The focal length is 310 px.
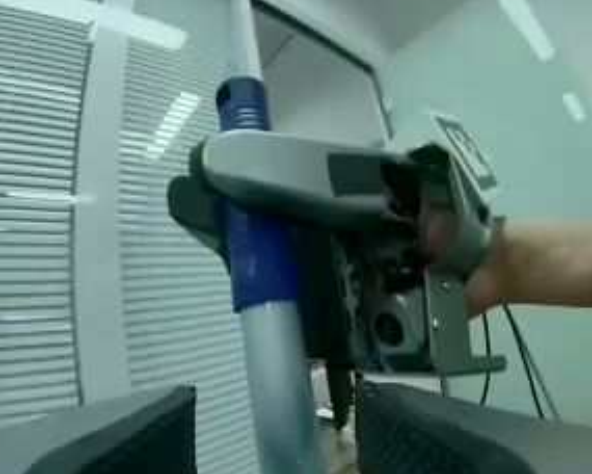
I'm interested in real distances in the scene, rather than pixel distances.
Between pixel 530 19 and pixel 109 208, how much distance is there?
72.23 inches

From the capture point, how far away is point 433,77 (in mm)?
1503

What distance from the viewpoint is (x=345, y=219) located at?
0.13 m

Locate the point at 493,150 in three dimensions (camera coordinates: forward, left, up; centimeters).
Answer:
(131.7, -92.5, 39.6)

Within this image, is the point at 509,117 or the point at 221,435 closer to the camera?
the point at 221,435

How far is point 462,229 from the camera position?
141 millimetres

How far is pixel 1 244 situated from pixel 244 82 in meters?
0.62

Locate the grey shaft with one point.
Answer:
[268, 341]

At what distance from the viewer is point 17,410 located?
15.75 inches

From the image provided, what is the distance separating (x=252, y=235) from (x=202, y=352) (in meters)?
0.65

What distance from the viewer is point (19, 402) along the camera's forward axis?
40.6 cm

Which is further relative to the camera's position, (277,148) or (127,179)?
(127,179)

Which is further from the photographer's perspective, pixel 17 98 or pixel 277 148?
pixel 17 98

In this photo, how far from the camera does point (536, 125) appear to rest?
1.16 meters

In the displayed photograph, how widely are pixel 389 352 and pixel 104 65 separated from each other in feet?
2.91

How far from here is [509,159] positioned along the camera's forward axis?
1.26 metres

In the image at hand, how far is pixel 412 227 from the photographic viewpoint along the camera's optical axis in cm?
15.1

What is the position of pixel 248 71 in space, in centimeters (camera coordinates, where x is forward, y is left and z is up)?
(99.8, 16.0, 57.5)
